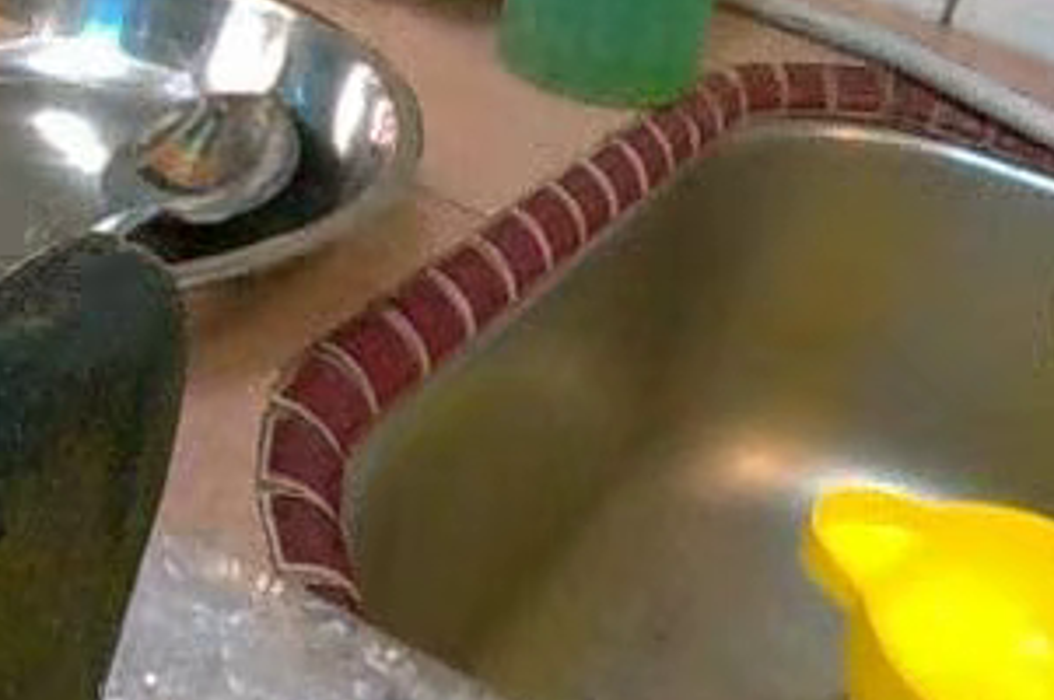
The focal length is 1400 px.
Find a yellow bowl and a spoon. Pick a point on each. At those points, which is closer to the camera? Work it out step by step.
Yellow bowl: pixel (1006, 677), depth ≈ 39.1 cm
Spoon: pixel (215, 159), depth ≈ 29.6 cm
Compare the depths: 29.6 < 39.1
Answer: spoon
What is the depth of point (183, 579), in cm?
18.4
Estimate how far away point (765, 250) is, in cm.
43.7
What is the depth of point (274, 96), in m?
0.31
